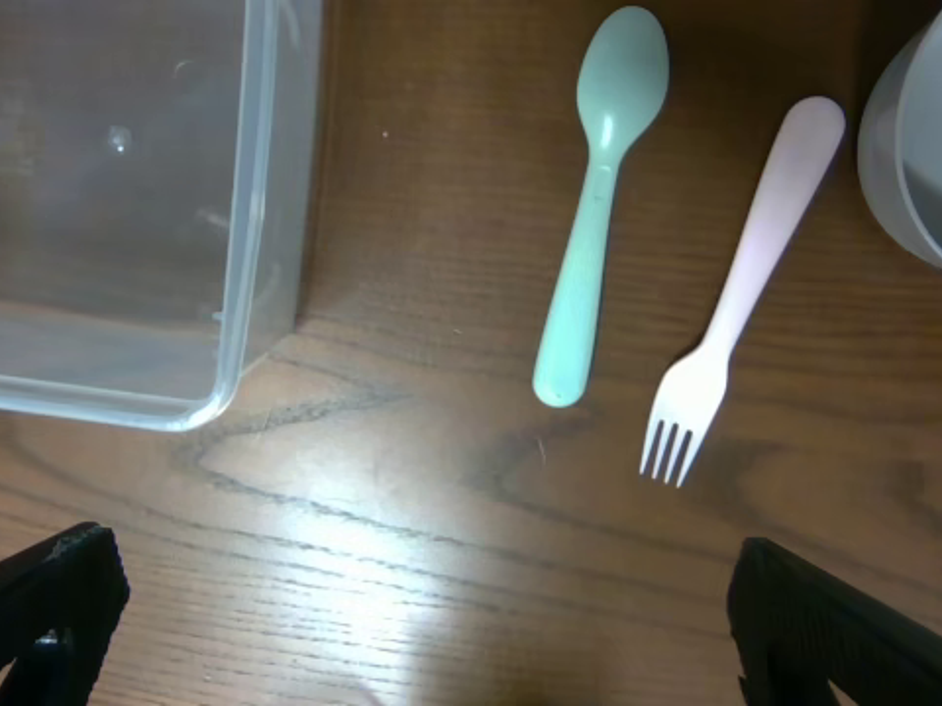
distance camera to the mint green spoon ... 241 millimeters
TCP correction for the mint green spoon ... right 78 millimeters; up 66 millimeters
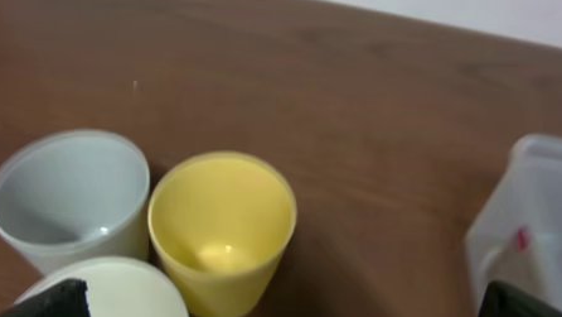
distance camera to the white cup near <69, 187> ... 258 millimeters
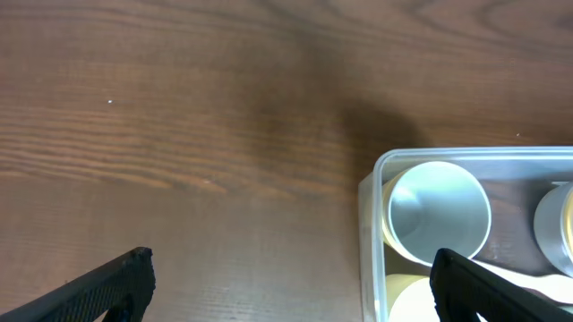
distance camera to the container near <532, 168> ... 279 millimeters
